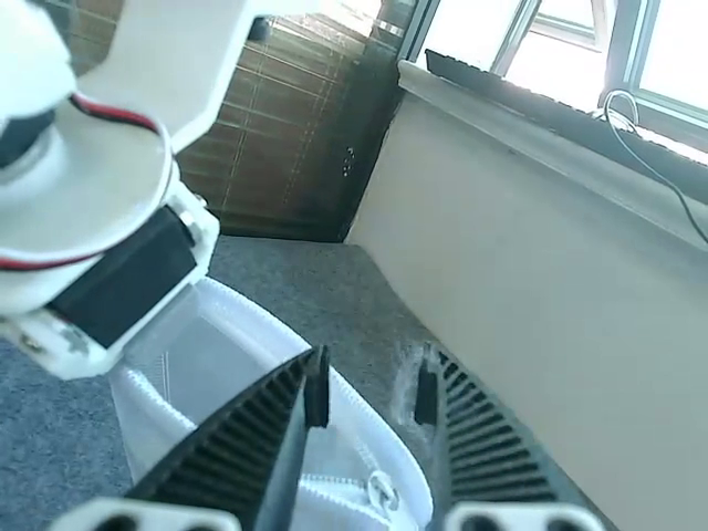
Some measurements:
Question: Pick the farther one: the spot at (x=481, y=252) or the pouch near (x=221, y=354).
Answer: Looks like the spot at (x=481, y=252).

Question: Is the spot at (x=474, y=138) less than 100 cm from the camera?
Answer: yes

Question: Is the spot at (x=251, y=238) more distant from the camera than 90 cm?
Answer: no

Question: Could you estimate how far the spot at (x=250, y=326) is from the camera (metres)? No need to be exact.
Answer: 0.18 m or so.

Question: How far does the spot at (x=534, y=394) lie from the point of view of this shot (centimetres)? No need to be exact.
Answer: Roughly 48 cm.

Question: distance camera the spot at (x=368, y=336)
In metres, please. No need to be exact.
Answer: I'd estimate 0.52 m.

